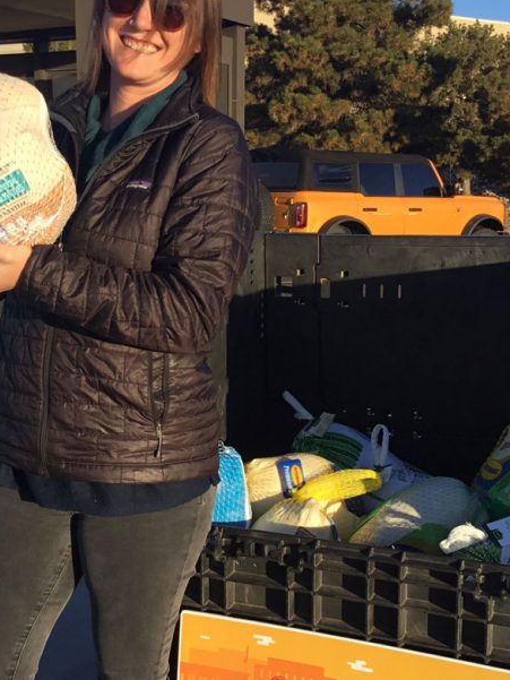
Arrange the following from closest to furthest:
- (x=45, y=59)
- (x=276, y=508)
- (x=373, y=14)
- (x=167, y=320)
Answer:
1. (x=167, y=320)
2. (x=276, y=508)
3. (x=45, y=59)
4. (x=373, y=14)

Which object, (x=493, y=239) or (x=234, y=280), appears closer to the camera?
(x=234, y=280)

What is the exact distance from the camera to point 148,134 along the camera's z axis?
1.78 m

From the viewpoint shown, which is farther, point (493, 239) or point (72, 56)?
point (72, 56)

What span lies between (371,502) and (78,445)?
3.83ft

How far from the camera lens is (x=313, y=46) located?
28.0 m

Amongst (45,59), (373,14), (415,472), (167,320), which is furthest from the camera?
(373,14)

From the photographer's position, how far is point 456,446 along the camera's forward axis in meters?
3.09

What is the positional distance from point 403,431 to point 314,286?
1.72ft

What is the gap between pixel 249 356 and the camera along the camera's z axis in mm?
3242

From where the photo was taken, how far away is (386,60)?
28407mm

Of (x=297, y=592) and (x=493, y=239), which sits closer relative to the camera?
(x=297, y=592)

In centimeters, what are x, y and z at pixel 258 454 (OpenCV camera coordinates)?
(1, 37, 332)

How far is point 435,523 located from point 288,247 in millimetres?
1105

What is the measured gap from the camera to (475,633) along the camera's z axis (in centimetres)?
194

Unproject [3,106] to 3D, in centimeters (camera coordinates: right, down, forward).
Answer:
(-41, -38, 166)

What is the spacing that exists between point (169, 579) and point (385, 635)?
47cm

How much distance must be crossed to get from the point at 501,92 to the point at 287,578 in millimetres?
27822

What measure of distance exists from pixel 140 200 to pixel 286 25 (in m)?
29.7

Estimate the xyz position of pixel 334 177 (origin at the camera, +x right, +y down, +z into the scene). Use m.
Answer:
(1.17, -2.42, 15.39)

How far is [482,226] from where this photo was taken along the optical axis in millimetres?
17569

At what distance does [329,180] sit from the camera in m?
15.3

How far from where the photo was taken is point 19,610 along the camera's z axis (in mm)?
1832
